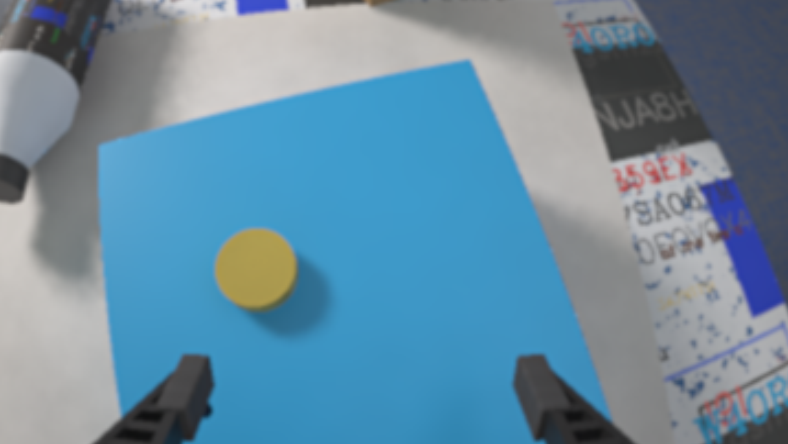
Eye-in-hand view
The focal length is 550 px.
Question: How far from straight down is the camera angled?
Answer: 23°

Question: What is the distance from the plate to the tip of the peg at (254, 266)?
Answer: 7 mm

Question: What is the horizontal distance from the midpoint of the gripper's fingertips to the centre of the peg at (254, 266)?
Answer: 46 mm

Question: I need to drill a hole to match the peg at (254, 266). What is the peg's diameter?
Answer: 24 mm

